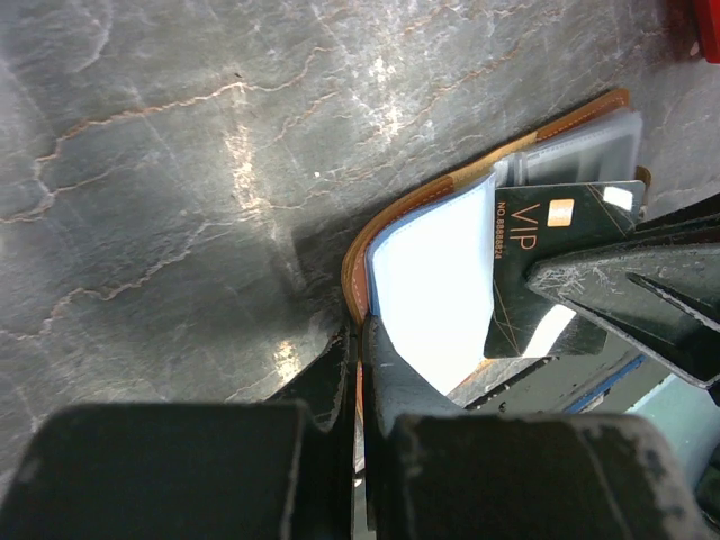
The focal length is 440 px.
Prompt: What is the distance between the camera and the spot at pixel [344, 407]? Answer in millimetres. Number only.
Response: 77

Prompt: In terms of distance from the camera, does the spot at pixel [649, 293] exceed the spot at pixel [207, 272]? (Y/N)
Response: Y

Prompt: What's the camera's distance to the spot at pixel [514, 192]? Answer in millimetres. Number only.
Response: 160

Prompt: What distance separates the spot at pixel [80, 48] from the camera? Answer in millimetres. Number only.
Response: 87

Prompt: The spot at pixel [30, 303] or the spot at pixel [682, 286]: which one is farther away from the camera?
Response: spot at pixel [682, 286]

